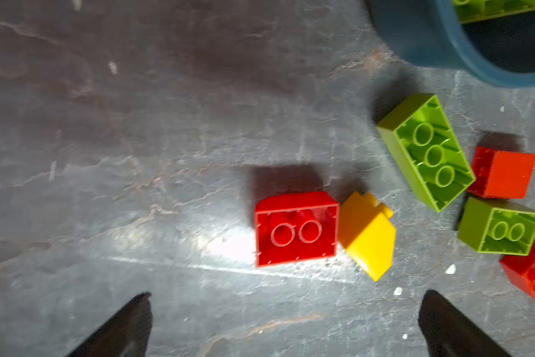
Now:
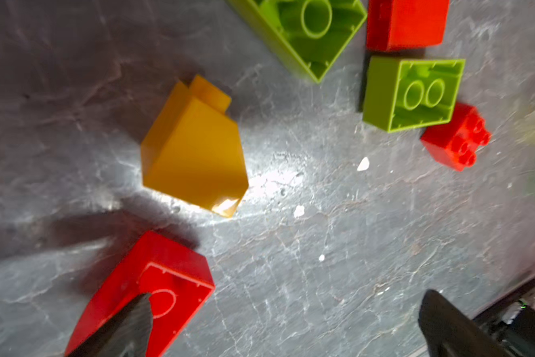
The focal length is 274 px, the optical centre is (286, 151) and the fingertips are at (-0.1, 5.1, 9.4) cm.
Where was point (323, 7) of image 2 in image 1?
[449, 172]
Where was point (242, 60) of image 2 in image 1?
[389, 185]
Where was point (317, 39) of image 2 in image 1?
[442, 187]
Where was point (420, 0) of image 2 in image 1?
[510, 171]
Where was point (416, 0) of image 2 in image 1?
[508, 170]
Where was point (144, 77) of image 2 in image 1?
[339, 186]
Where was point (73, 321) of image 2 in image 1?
[253, 320]
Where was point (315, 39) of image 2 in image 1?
[441, 187]
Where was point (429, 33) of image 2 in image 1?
[515, 191]
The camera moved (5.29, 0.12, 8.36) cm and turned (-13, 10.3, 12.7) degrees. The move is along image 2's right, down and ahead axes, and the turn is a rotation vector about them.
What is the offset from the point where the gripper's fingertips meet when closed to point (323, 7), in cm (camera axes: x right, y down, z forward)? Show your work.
Same point in image 1: (449, 172)
Lens distortion: small, but non-square pixels can throw off triangulation
Depth ≈ 9.9 cm
Right of the camera ≈ 1.4 cm
Down from the camera ≈ -4.9 cm
From the fingertips = (right, down, depth) - fingertips = (1.4, -4.9, 9.9) - (-0.1, 5.1, 9.4) = (1.5, -10.0, 0.5) cm
Between the fingers? no
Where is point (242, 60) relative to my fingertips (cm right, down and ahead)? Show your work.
Same point in image 1: (389, 185)
Lens distortion: small
Corrected for the turn = (389, 185) rotated by (13, -10.3, -12.7) degrees = (334, 106)
Disparity in x = 334 - 242 = 92 px
Pixels from centre = 334 - 286 = 48 px
Depth = (focal length * move right - pixels from centre * move ahead) / disparity = (274 * 5.29 - 48 * 8.36) / 92 = (1449.46 - 401.28) / 92 = 1048.18 / 92 = 11.4 cm
Right of the camera ≈ -1.8 cm
Down from the camera ≈ -3.5 cm
From the fingertips = (right, down, depth) - fingertips = (-1.8, -3.5, 11.4) - (-0.1, 5.1, 9.4) = (-1.7, -8.6, 2.0) cm
Between the fingers? no
